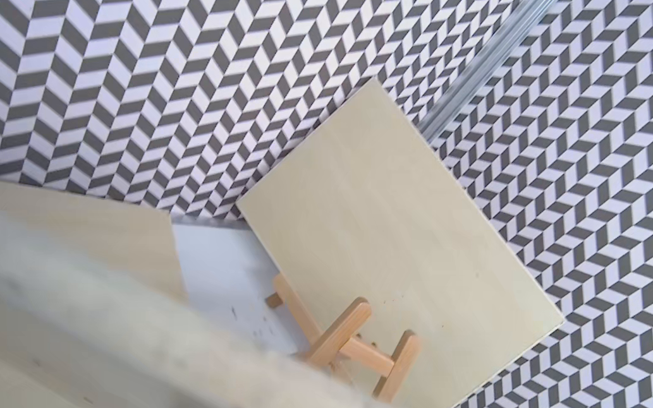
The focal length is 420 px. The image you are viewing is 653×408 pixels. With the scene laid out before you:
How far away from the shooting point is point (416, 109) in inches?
34.60

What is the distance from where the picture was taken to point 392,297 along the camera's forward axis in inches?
26.59

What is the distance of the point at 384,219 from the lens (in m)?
0.697

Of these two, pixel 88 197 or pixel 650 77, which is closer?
pixel 88 197

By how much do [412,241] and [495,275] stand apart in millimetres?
132

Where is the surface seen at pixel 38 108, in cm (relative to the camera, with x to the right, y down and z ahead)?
(-32.2, -9.8, 47.9)

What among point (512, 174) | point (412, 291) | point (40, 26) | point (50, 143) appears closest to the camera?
point (40, 26)

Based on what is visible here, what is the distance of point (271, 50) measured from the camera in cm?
58.5

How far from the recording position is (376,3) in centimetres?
62.1

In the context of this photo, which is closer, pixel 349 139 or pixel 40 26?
pixel 40 26

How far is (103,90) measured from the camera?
504mm

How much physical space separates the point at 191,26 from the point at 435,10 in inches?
15.52

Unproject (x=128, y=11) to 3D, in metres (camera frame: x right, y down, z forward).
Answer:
(-0.209, -0.188, 0.459)

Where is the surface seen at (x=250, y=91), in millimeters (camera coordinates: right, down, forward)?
(-108, -149, 617)

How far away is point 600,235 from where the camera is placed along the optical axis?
71.6cm

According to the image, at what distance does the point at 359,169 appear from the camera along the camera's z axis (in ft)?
2.359

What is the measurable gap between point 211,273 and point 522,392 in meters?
0.610

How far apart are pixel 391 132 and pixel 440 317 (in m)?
0.288

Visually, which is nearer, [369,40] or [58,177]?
[58,177]

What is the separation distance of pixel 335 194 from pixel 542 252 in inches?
15.52

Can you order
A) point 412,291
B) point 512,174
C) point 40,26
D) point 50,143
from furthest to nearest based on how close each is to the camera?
point 512,174
point 412,291
point 50,143
point 40,26

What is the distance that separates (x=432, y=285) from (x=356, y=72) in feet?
1.122

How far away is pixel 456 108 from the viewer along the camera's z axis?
2.886 feet
